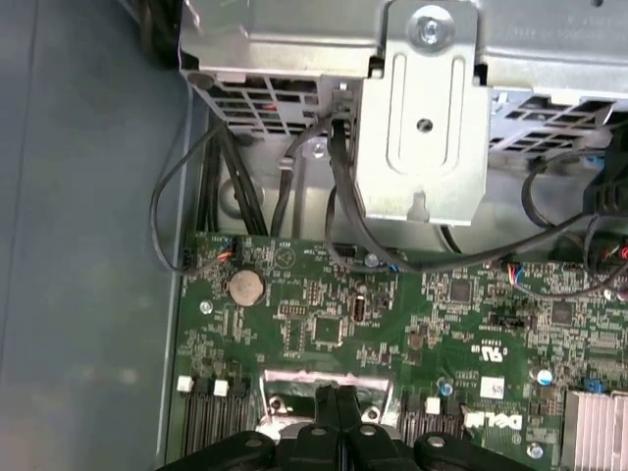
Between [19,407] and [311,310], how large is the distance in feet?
0.46

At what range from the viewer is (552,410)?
0.713ft

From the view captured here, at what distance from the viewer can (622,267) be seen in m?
0.21

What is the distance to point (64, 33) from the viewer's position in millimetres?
123

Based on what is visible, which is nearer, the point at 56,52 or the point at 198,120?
the point at 56,52

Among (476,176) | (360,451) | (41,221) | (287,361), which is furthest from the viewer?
(287,361)

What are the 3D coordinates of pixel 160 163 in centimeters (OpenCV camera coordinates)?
(-7.7, -3.9, 19.7)

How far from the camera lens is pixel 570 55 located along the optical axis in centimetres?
14.3

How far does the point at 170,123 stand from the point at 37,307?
11.8 cm

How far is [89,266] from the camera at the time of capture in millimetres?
146

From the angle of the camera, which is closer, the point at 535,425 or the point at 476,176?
the point at 476,176

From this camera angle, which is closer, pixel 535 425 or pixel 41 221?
pixel 41 221

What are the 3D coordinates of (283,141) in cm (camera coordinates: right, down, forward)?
(-1.8, -6.2, 24.7)

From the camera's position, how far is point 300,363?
22.6cm

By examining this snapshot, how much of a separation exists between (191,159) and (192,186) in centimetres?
1.7

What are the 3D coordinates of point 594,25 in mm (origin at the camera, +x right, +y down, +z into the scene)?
(104, -79, 143)

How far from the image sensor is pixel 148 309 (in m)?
0.20

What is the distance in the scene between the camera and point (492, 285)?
22.2 centimetres

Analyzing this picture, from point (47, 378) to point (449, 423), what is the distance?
194 millimetres

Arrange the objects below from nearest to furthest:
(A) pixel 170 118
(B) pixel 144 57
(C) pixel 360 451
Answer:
(C) pixel 360 451 → (B) pixel 144 57 → (A) pixel 170 118

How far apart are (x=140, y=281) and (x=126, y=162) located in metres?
0.06

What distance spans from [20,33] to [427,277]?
0.669 ft

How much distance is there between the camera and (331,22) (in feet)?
0.49
